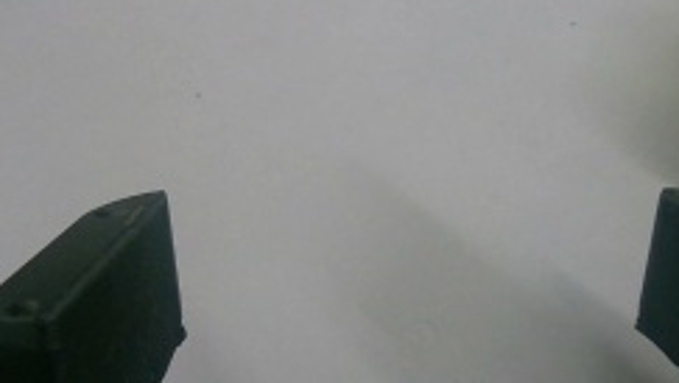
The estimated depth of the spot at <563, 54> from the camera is 6.1 inches.
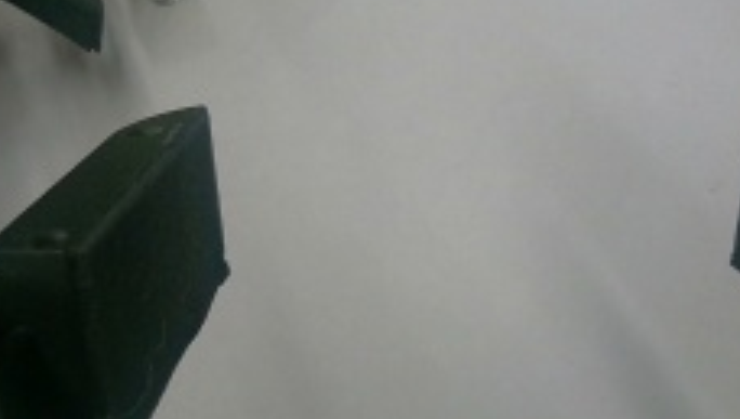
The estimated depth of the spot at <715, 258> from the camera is 6.6 inches.
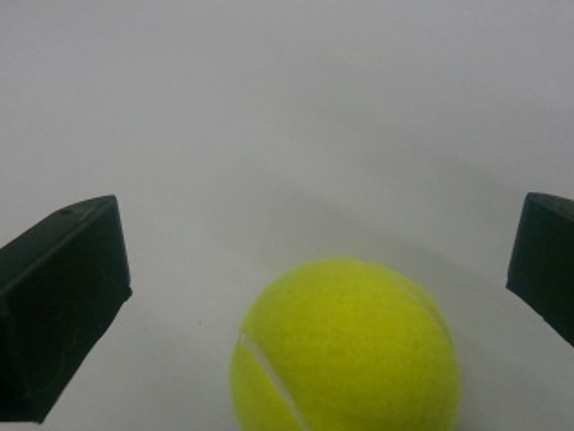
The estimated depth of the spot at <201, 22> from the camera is 9.8 inches.
